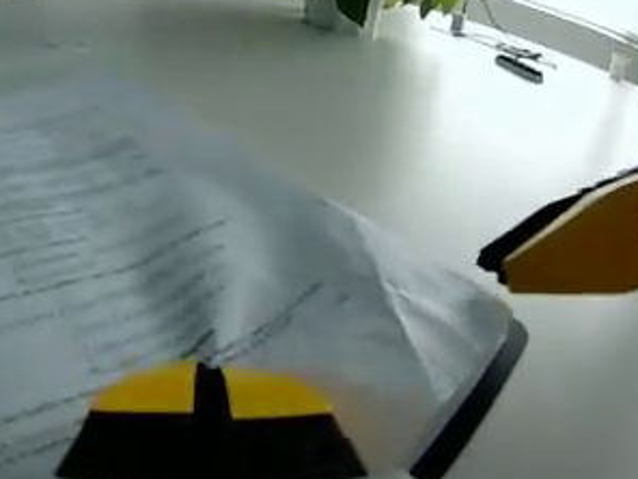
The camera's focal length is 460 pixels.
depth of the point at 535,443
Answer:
The depth is 0.133 metres.
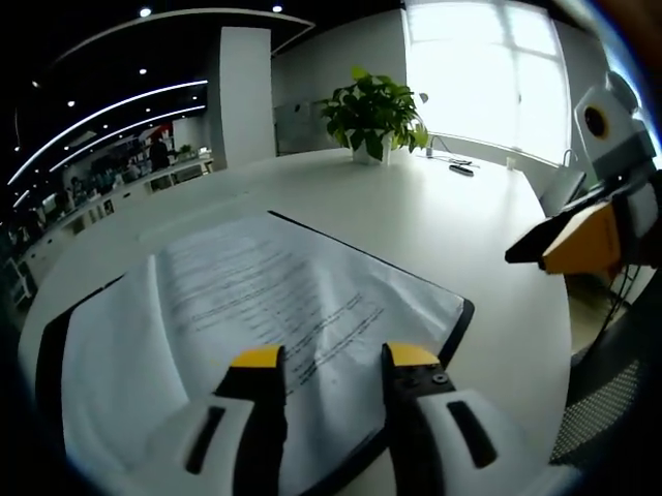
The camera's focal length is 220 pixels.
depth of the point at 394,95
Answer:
The depth is 0.565 metres.
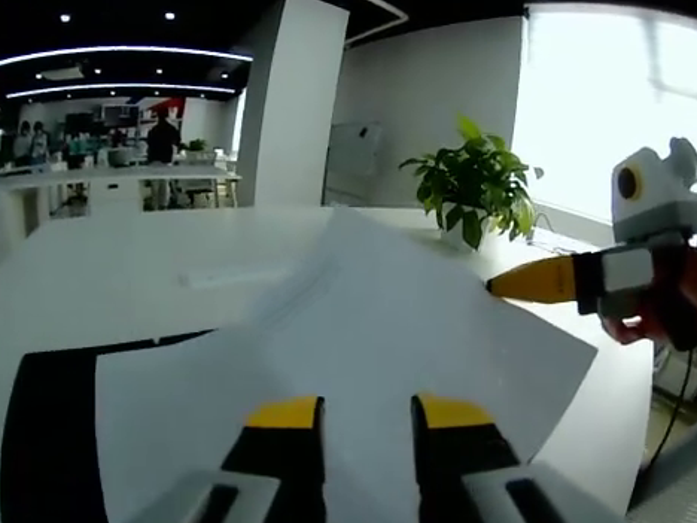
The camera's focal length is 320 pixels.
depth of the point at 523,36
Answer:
The depth is 1.847 metres.
